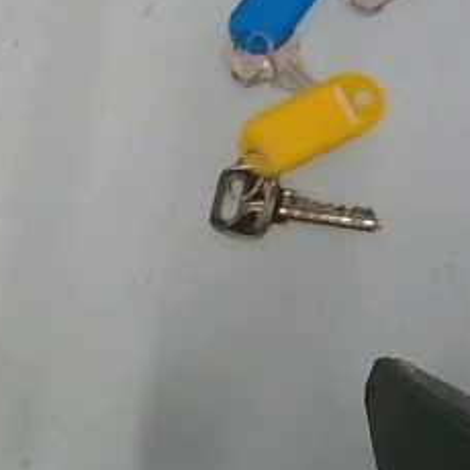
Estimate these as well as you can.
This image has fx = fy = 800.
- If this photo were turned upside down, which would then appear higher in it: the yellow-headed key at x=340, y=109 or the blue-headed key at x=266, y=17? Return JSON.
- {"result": "the yellow-headed key"}
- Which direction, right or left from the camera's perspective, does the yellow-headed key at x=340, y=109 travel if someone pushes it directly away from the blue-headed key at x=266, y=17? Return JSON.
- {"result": "right"}
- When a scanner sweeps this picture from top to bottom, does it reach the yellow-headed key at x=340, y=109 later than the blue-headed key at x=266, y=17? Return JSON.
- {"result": "yes"}
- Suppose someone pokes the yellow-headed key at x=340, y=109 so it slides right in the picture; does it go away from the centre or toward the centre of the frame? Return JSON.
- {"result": "away from the centre"}
